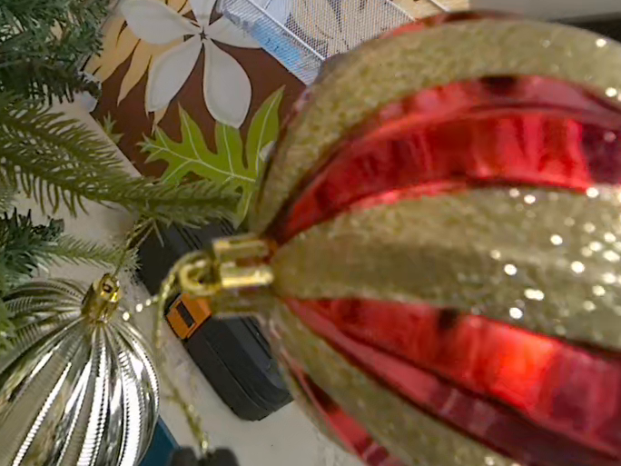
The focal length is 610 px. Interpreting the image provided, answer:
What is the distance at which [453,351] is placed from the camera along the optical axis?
83 millimetres

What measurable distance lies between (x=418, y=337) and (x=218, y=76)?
813 mm

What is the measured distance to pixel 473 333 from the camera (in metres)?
0.082

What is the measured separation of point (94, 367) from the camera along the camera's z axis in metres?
0.197

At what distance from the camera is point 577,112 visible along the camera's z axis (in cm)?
8.4

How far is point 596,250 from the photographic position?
0.081 meters

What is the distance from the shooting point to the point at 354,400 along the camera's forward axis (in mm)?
92

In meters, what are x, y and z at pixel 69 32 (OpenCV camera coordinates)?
(-0.102, -0.080, 0.237)

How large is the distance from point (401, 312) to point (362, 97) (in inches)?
1.15

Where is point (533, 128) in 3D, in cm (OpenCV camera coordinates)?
(2.8, -1.3, 8.3)

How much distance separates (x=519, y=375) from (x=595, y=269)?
0.015m

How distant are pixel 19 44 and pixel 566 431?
0.218 m

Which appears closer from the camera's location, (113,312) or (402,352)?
(402,352)

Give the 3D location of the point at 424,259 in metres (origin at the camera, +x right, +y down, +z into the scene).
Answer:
(0.013, 0.002, 0.081)

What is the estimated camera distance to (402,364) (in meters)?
0.087

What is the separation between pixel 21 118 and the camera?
20.0 centimetres

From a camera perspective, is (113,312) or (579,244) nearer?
(579,244)

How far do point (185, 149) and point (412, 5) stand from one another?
37.0 cm

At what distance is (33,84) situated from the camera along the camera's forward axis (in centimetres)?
22.3

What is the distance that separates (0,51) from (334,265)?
0.192 meters
